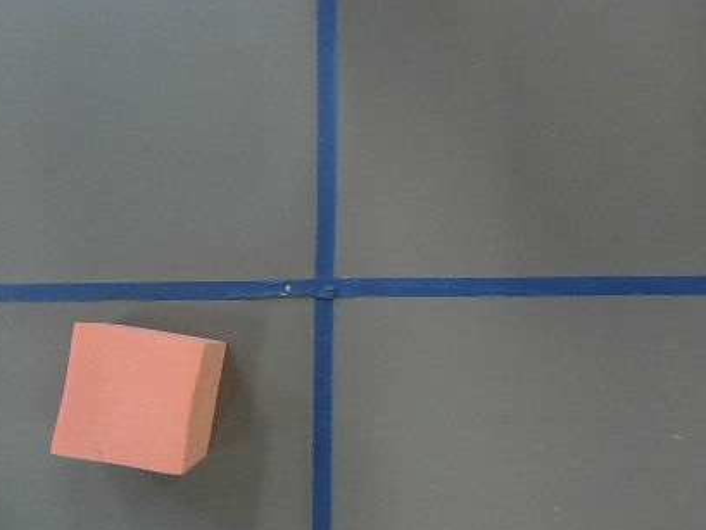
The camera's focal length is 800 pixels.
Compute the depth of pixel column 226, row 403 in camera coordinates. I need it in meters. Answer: I'd say 0.413 m.
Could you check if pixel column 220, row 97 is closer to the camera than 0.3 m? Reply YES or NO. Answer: NO
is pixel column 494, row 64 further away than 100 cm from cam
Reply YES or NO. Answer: NO
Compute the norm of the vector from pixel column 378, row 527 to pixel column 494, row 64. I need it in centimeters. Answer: 24.8 cm
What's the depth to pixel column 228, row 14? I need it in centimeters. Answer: Maybe 42.8 cm.
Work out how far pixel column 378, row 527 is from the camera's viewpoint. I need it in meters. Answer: Somewhere near 0.408 m.
